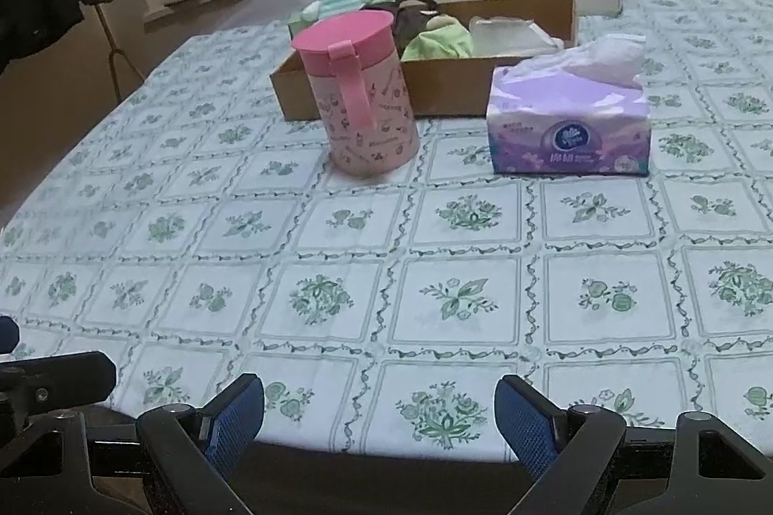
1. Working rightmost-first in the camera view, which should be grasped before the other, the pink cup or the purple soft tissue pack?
the purple soft tissue pack
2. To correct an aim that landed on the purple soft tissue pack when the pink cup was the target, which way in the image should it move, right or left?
left
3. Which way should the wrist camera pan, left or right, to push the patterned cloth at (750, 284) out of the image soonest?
left
